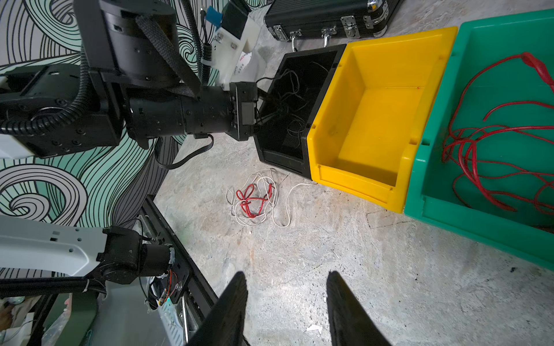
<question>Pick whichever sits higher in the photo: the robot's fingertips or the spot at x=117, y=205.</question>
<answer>the spot at x=117, y=205</answer>
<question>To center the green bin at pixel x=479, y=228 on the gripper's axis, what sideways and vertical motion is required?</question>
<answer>right 16.6 cm, down 2.8 cm</answer>
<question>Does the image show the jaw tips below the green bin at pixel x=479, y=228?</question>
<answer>yes</answer>
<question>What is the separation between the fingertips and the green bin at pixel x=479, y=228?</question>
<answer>18.0 cm</answer>
